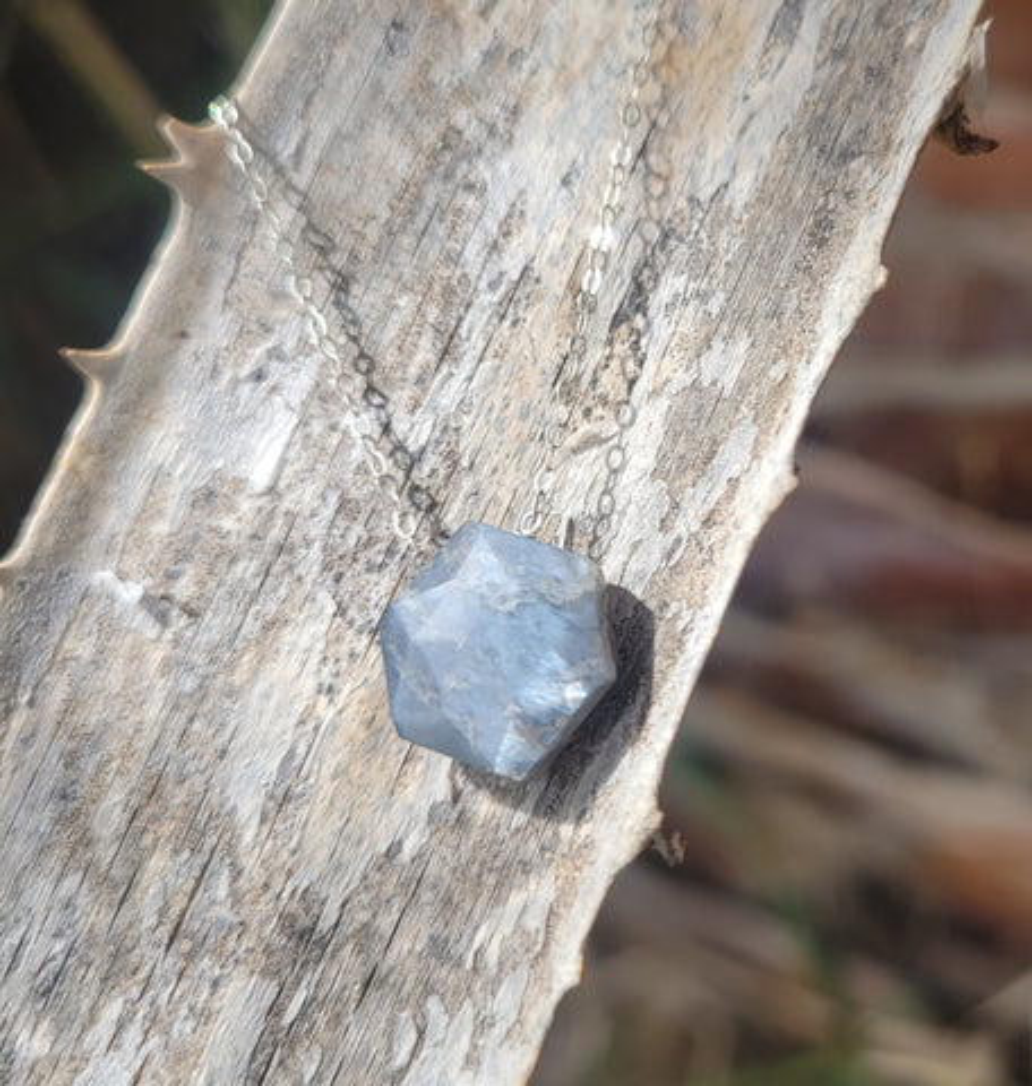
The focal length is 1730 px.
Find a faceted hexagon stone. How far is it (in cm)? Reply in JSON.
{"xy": [496, 650], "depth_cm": 10.2}
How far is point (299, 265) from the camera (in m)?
0.106
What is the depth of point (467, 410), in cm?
10.6
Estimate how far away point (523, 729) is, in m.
0.099
